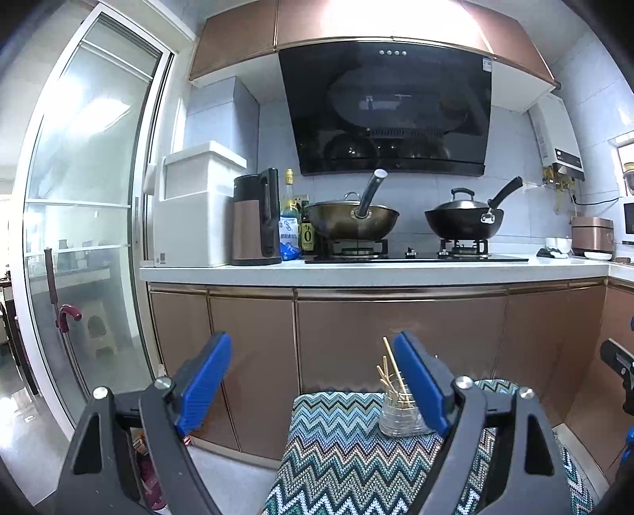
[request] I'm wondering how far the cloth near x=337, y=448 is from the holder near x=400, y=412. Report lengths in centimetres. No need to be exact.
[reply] 15 cm
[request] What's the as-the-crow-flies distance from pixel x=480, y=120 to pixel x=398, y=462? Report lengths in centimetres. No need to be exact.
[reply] 120 cm
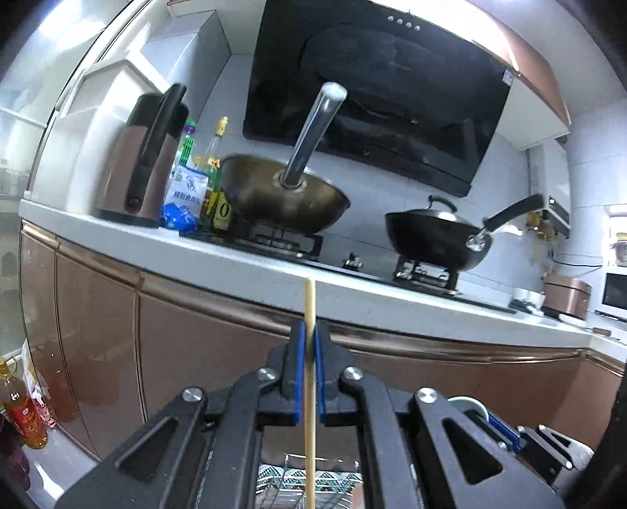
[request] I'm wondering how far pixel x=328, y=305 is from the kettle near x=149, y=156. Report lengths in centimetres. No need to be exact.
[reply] 36 cm
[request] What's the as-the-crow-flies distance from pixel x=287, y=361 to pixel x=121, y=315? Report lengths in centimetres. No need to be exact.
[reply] 34 cm
